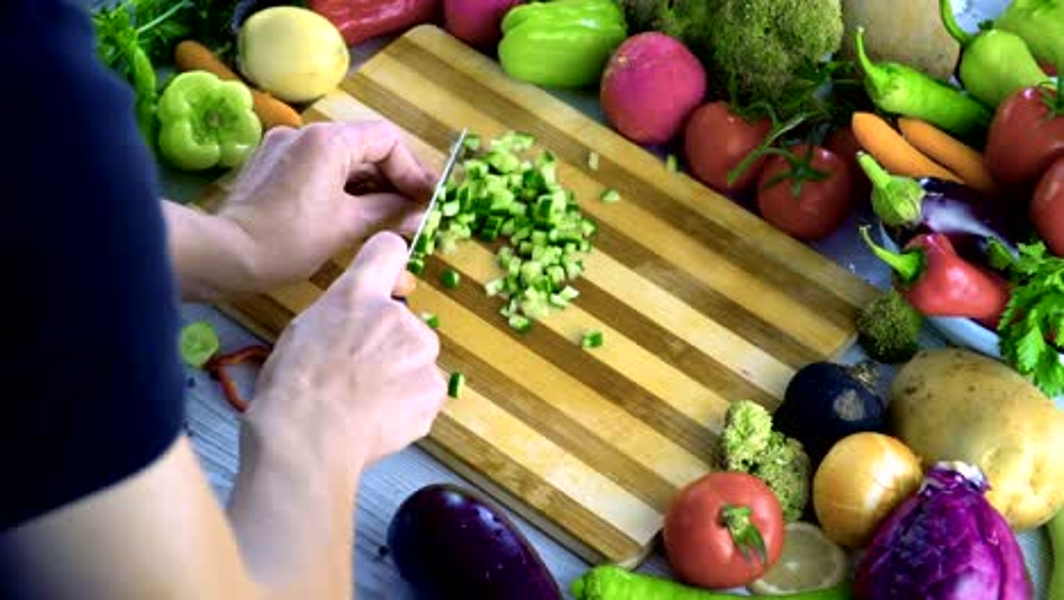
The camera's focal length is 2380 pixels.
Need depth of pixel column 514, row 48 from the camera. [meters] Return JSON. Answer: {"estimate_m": 1.77}
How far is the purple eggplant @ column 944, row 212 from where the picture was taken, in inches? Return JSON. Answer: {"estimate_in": 63}
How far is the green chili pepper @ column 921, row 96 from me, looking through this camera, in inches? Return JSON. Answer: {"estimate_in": 67}
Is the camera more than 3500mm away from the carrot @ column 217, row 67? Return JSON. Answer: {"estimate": false}
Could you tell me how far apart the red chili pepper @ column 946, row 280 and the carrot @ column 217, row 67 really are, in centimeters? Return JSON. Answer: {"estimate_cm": 57}
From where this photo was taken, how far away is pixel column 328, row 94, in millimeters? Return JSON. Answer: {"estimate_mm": 1770}
